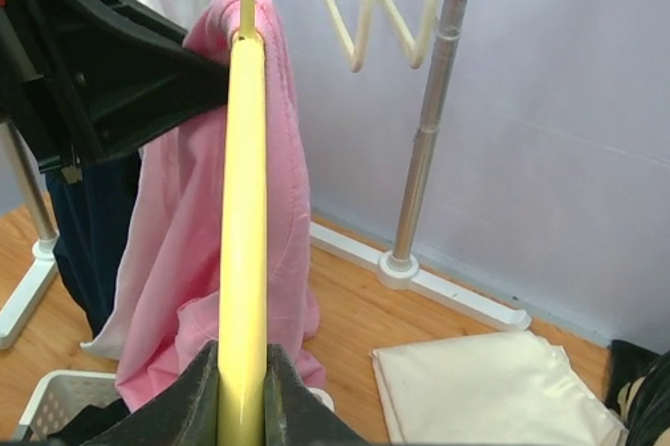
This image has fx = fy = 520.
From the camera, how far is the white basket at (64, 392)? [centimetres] 53.3
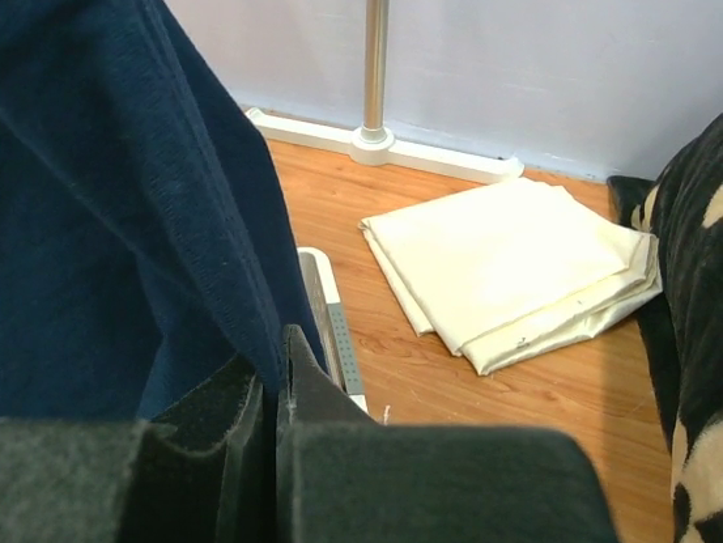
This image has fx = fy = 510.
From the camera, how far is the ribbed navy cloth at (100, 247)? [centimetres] 19.1
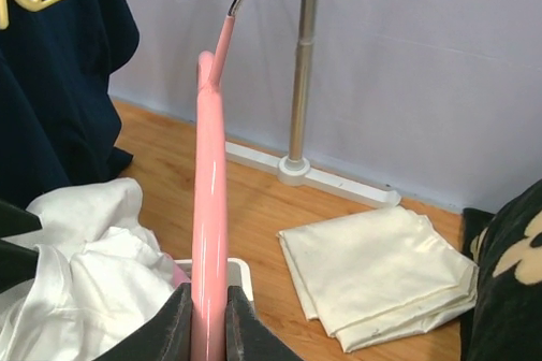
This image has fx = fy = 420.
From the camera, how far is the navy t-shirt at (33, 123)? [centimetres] 38.4
